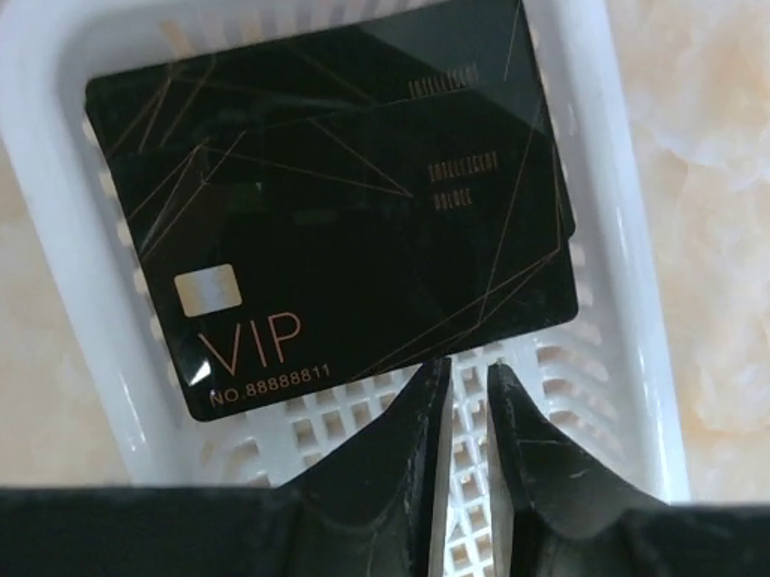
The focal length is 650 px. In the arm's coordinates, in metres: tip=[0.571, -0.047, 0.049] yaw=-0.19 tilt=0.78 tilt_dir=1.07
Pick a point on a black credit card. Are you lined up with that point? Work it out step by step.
Black credit card: at (345, 198)
Spot straight below the gripper: (439, 359)
Offset right in the picture: about -0.027 m
Offset up in the picture: about 0.042 m
Picture right, in the arm's axes = (cos(yaw), sin(yaw)) = (cos(-0.19), sin(-0.19)) = (0.982, -0.189)
Picture up, in the arm's axes = (-sin(yaw), cos(yaw)) = (0.189, 0.982)
Move = offset right * picture right + offset up * picture up = -0.027 * (0.982, -0.189) + 0.042 * (0.189, 0.982) = (-0.019, 0.046) m
Target = tip + move = (0.571, -0.047) + (-0.019, 0.046) = (0.552, -0.001) m
Distance to move = sqrt((-0.019)^2 + 0.046^2) = 0.050 m
Lined up (within 0.02 m)? 0.050 >= 0.02, so no
